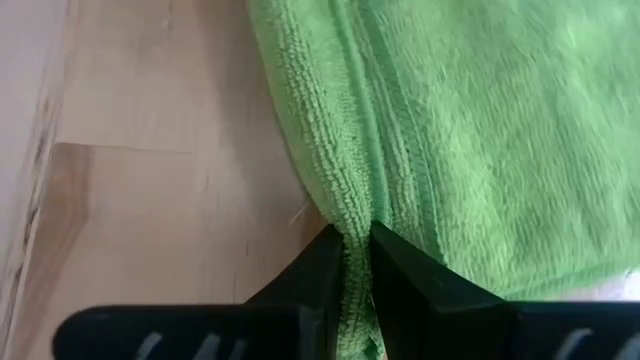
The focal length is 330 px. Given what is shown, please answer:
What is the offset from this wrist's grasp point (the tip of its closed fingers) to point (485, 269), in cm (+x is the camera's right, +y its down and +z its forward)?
(4.4, 1.1, 0.0)

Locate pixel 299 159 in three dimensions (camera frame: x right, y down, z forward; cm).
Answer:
(-0.8, -0.7, 10.7)

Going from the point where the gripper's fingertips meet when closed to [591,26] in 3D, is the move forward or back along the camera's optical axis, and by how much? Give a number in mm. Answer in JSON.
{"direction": "forward", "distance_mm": 23}

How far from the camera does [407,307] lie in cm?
6.8

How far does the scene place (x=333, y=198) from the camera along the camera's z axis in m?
0.10

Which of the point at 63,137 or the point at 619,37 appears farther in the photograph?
the point at 619,37

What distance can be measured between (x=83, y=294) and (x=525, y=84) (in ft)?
0.55

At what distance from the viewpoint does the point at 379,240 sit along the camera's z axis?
89mm

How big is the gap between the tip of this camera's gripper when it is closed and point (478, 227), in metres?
0.04

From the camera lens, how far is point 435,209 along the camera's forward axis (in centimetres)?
10.9

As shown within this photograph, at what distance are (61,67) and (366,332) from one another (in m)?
0.13

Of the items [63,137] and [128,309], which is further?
[63,137]

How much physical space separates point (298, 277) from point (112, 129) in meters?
0.08

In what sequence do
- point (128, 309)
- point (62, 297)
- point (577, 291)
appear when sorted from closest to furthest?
point (128, 309) → point (62, 297) → point (577, 291)

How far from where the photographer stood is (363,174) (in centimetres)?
10.5

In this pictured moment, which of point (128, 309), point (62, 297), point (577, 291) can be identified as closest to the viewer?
point (128, 309)

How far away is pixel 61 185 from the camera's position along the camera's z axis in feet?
0.33

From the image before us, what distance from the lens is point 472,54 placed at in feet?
0.40

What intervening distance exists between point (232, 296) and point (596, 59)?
0.17 metres

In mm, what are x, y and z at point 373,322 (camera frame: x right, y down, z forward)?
(15, 42, 96)

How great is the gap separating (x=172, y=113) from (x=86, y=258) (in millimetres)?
52

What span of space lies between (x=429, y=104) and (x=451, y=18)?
0.04 meters

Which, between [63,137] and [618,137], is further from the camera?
[618,137]

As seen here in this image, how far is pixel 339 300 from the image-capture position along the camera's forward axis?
90 mm

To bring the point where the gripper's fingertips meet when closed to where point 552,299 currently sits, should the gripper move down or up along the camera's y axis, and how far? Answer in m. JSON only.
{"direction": "down", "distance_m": 0.023}

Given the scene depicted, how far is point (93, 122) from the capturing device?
0.10 m

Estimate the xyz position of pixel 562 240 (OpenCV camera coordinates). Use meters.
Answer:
(0.086, 0.021, 0.115)
